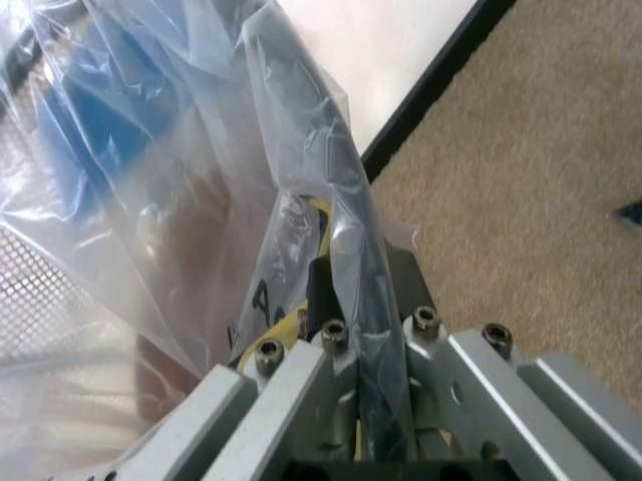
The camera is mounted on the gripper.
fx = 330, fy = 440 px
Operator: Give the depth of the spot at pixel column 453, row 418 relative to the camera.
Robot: 79mm.
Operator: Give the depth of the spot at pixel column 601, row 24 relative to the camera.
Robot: 383mm.
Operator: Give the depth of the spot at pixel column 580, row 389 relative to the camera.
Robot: 65mm.
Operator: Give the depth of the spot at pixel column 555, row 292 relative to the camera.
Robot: 362mm.
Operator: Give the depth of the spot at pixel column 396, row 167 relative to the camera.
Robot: 540mm.
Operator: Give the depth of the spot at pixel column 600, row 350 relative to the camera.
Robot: 324mm.
